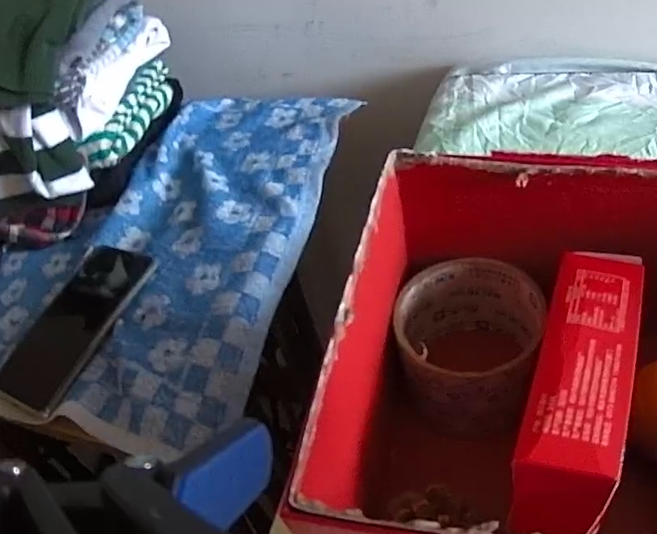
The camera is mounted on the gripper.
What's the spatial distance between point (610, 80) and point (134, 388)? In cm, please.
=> about 53.4 centimeters
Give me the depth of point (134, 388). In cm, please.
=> about 40.3 centimeters
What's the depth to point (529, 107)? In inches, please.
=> about 21.5 inches
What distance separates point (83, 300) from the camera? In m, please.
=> about 0.477 meters
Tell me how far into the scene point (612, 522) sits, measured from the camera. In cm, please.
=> about 25.8 centimeters
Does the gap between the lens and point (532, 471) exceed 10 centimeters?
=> yep
